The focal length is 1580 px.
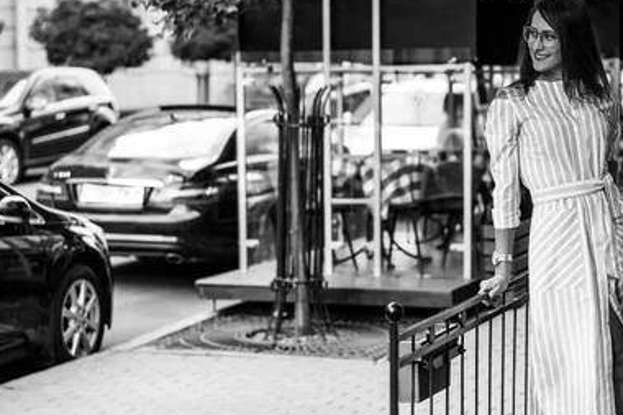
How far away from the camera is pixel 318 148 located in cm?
1098

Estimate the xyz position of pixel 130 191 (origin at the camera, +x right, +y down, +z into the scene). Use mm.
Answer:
(-1546, -140, 13529)

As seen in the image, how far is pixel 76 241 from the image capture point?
34.1ft

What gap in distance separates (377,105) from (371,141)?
89 cm

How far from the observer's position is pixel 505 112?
5.79 m

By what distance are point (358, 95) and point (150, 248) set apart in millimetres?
2249

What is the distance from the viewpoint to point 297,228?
10.9 m

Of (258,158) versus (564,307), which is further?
(258,158)

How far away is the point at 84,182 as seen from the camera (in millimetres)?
13808

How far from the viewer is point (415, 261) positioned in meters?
13.6

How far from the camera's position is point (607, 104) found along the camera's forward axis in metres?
5.81

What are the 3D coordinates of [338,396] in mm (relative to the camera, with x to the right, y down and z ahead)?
(157, 1093, 9158)

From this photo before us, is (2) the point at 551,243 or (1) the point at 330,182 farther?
(1) the point at 330,182

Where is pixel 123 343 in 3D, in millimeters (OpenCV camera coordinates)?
(-1343, 974, 11333)

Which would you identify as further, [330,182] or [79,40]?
[79,40]

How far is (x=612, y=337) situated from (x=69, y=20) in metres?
26.0

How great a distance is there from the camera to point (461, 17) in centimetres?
1230

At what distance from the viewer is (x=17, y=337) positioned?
9622mm

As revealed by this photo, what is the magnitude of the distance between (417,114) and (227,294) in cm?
278

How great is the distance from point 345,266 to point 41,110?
42.7 feet

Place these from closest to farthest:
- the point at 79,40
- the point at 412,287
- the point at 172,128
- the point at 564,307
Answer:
the point at 564,307 < the point at 412,287 < the point at 172,128 < the point at 79,40

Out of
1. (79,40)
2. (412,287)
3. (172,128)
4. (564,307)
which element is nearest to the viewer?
(564,307)

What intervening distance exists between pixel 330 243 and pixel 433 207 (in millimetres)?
1023
